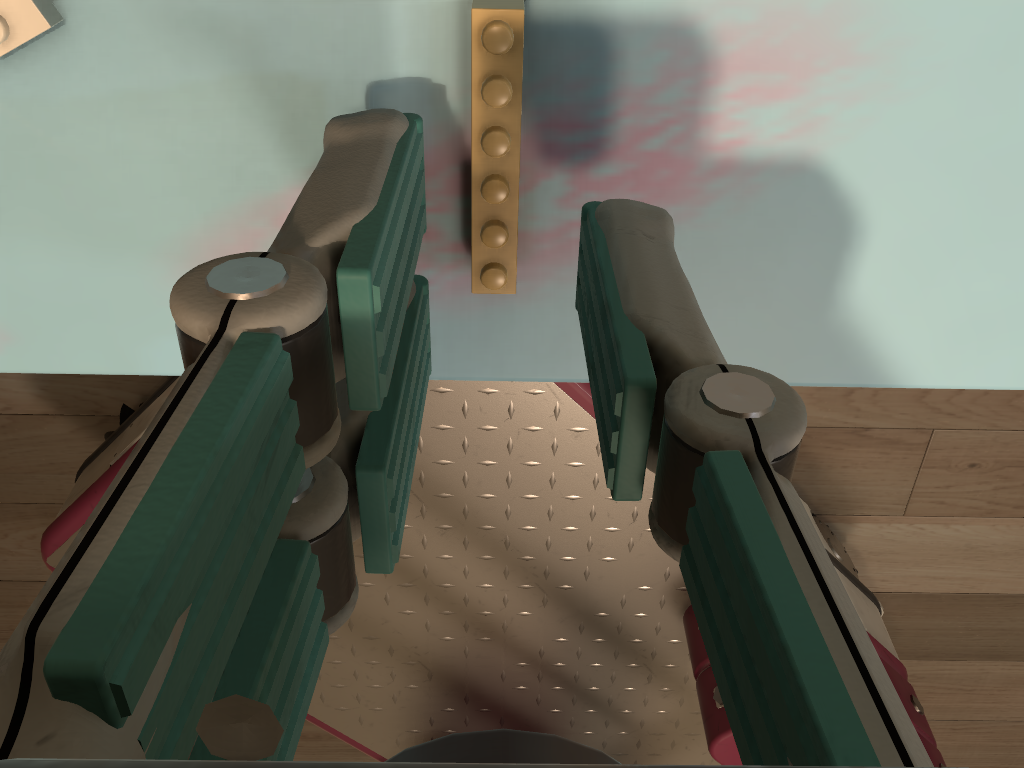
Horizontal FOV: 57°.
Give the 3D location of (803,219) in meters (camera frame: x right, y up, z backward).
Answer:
(0.052, 0.029, -0.168)

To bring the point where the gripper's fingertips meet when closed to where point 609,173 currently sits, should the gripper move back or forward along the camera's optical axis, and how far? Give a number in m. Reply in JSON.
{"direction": "forward", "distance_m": 0.031}

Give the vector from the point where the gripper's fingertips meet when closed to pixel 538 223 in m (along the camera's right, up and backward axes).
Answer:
(0.006, 0.018, -0.036)

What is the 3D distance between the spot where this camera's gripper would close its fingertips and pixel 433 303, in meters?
0.05

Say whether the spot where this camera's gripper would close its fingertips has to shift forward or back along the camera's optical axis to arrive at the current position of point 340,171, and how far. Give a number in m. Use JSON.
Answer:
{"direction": "back", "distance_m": 0.018}

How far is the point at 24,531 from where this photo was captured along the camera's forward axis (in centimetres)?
121.9

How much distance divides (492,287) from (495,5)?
0.150 feet

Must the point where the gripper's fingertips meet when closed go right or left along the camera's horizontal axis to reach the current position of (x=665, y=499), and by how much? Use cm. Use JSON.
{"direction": "right", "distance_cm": 1.8}

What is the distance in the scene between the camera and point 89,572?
0.06m

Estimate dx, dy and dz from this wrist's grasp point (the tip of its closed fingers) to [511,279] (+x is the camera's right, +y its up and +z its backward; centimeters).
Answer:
(0.1, 0.8, -3.2)

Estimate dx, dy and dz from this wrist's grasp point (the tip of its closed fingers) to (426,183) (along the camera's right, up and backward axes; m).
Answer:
(-0.013, 0.024, -0.031)

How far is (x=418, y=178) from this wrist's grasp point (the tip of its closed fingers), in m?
0.02

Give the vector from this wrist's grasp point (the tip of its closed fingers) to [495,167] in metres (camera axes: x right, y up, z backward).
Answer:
(-0.001, 0.025, -0.020)

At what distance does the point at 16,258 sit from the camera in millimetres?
172

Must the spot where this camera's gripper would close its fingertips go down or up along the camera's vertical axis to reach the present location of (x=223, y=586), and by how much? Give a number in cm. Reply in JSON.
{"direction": "down", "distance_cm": 2.6}

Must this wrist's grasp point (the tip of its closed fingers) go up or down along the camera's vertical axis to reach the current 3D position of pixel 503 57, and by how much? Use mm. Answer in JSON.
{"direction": "up", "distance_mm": 39}

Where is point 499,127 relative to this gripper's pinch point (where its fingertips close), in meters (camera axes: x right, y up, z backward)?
(-0.001, 0.030, -0.015)

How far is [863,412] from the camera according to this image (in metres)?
1.11
